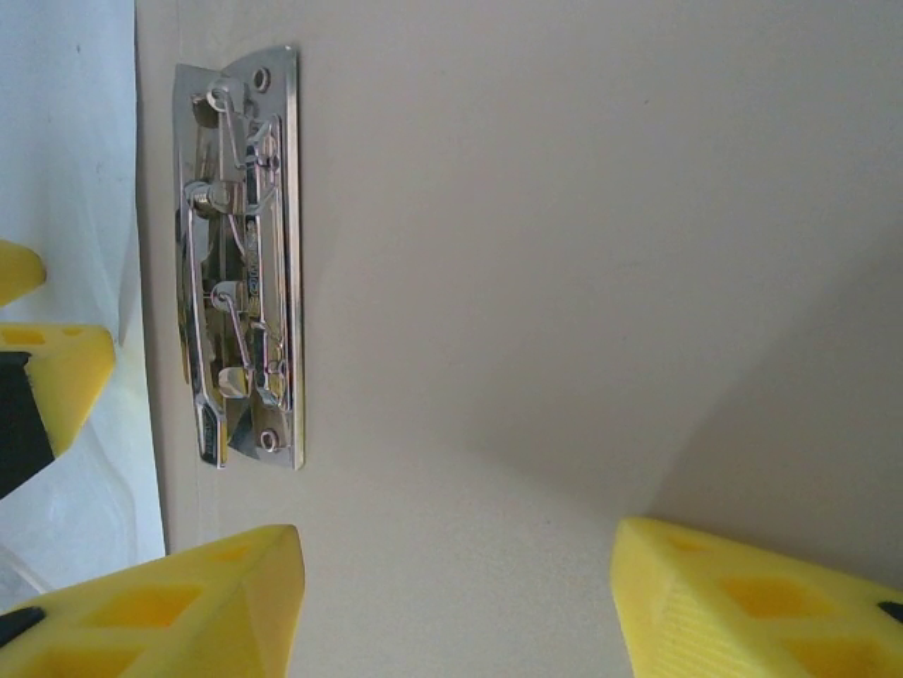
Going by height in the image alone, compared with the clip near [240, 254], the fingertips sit lower.
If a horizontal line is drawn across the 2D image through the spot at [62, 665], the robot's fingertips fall above it.
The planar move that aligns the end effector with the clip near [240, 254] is 55 mm left and 32 mm up.
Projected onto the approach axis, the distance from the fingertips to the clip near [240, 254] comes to 66 mm.
